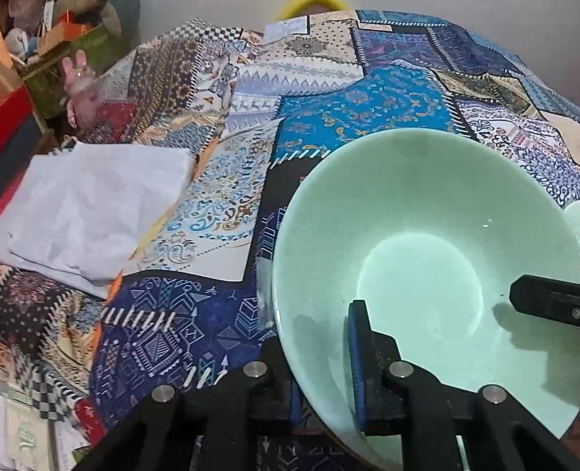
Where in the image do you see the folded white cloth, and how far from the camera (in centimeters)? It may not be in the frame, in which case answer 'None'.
column 84, row 217, 43.6 centimeters
